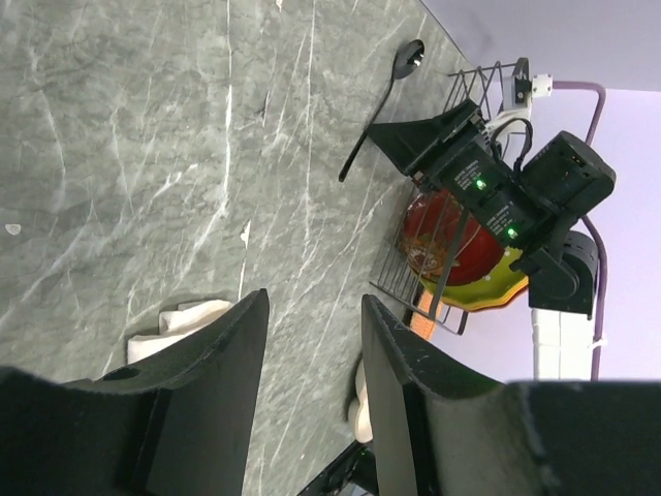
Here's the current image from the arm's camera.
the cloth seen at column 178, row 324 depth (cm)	31
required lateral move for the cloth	left
